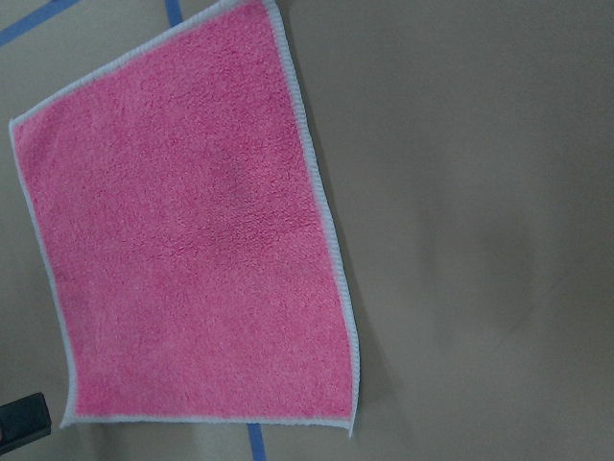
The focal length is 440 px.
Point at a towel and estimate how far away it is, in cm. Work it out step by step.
Location: (169, 175)
Endpoints: (149, 42), (216, 421)
Size in the image = sqrt((216 - 149)**2 + (421 - 42)**2) = 385 px
True size ~ 24.5 cm
Distance = focal length * true size / size in the image = 440 * 24.5 / 385 = 28.0 cm
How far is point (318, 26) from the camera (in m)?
0.224
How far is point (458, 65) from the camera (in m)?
0.199
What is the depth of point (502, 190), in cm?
19.9
